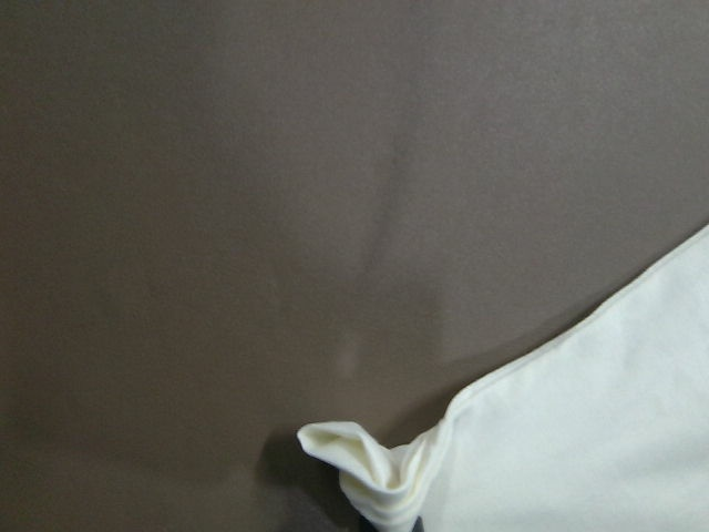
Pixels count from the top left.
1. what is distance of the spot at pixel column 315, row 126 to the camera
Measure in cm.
15 centimeters
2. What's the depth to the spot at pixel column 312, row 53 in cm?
15 centimeters
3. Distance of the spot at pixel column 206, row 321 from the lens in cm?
15 centimeters
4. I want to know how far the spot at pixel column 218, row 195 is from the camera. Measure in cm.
15 centimeters
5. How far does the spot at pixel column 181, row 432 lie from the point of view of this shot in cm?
15 centimeters
